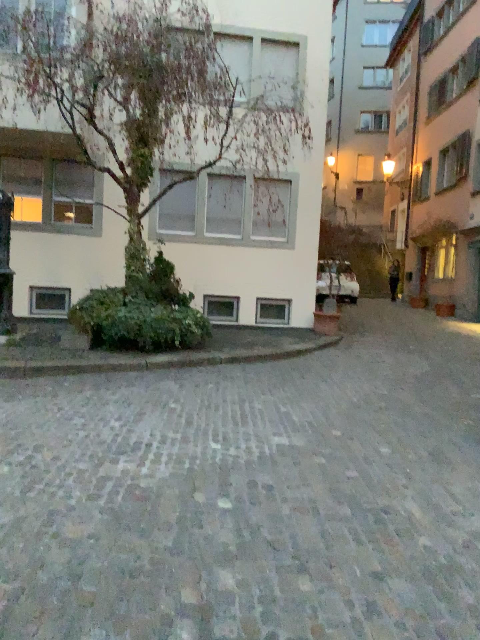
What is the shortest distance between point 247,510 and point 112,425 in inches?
64.0

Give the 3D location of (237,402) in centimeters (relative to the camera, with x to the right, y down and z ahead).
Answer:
(-1, 84, 496)

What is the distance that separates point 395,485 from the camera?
336cm

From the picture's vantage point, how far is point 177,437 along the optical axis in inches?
156

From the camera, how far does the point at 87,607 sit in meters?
1.99

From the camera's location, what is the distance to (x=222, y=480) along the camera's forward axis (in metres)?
3.27

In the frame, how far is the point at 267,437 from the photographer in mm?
4070

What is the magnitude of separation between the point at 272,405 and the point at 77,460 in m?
1.98

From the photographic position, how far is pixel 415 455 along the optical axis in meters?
3.94

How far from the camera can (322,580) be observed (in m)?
2.26

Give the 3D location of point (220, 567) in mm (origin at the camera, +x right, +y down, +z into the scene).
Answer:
(-83, 1107, 2305)

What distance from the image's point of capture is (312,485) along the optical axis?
10.8 feet

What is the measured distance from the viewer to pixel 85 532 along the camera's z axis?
2.52 meters

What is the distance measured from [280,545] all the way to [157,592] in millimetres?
673

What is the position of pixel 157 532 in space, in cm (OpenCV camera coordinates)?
(-40, 107, 257)

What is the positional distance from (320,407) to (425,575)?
2514 mm
